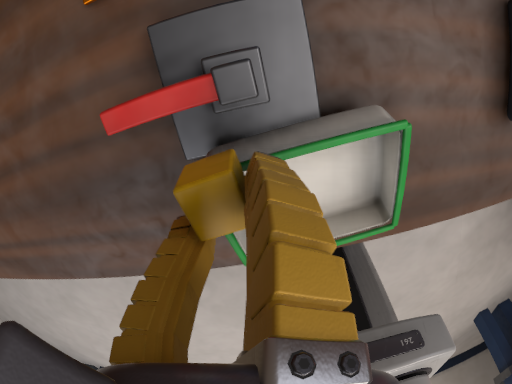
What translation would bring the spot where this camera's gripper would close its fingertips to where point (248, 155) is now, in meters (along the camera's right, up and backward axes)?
(0.001, 0.036, -0.014)

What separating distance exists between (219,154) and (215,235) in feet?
0.13

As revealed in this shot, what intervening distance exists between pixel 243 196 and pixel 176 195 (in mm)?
28

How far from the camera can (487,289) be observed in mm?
1883

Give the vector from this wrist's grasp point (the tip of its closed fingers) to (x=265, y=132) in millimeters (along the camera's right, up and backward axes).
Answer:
(12, 53, -27)

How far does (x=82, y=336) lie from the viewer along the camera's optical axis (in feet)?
6.82

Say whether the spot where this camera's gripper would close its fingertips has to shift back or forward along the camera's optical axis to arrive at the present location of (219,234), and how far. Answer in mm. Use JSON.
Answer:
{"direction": "back", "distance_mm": 22}

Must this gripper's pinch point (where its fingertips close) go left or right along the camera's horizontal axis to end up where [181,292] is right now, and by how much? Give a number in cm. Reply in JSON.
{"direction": "left", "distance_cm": 2.4}

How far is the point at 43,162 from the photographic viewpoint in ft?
0.65

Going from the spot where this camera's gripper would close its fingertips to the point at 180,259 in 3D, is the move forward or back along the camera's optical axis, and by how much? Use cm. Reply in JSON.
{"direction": "back", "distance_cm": 3.0}

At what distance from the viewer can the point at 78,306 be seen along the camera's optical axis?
175.8 centimetres

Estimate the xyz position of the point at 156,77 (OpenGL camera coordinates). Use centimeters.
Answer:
(-7.2, 8.3, -16.9)

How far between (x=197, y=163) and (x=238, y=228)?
37 mm

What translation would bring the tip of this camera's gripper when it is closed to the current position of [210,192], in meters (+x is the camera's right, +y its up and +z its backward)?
(-0.013, 0.014, 0.033)

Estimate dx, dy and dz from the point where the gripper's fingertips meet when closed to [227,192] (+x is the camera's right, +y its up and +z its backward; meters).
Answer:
(-0.006, 0.014, 0.032)

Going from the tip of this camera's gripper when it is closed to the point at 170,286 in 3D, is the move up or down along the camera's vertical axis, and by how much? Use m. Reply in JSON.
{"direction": "down", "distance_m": 0.023}

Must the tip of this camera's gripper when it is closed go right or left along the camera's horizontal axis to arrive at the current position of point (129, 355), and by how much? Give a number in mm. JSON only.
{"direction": "left", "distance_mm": 37}

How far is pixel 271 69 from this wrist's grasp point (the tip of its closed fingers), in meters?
0.09

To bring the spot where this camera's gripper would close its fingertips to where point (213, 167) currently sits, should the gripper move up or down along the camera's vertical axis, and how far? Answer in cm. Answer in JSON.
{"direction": "up", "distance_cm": 2.5}

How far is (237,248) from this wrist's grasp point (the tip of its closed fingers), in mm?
64
